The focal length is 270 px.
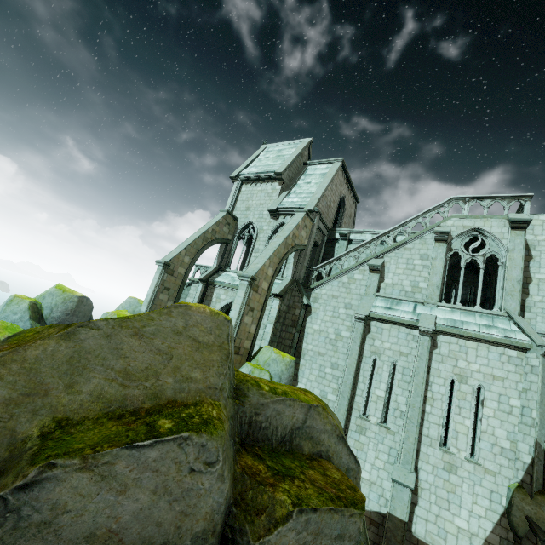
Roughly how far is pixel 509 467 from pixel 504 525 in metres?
1.96

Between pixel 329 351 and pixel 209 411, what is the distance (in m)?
12.6

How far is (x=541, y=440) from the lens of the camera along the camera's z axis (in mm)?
10367

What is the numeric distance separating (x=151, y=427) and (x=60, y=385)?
1.67 meters

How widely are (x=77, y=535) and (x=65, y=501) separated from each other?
39 centimetres

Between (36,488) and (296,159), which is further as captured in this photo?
(296,159)

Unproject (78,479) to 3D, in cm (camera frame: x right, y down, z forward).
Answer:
(-235, 251, 330)

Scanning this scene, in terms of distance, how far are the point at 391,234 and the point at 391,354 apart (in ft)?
24.1

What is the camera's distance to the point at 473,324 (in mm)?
12727

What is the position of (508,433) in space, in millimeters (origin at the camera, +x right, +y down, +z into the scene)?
(9498, 6486, 10953)

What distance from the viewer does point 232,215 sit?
22.3 meters

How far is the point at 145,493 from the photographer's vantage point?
3568 mm

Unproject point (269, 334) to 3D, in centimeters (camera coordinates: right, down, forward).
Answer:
(-18, 379, 1673)

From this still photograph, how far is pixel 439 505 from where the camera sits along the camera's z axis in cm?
1109

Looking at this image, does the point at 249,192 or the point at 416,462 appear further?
the point at 249,192

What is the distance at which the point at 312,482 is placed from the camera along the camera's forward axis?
17.6 ft

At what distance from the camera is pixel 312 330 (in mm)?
17312

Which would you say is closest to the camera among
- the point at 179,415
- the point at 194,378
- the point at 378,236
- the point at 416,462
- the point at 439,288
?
the point at 179,415

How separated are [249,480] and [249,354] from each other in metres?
9.77

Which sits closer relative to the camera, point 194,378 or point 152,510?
point 152,510

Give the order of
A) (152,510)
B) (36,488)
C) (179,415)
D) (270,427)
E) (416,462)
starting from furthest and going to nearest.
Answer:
(416,462) → (270,427) → (179,415) → (152,510) → (36,488)

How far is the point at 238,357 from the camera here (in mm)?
13797

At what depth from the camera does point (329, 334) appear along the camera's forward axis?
1675cm
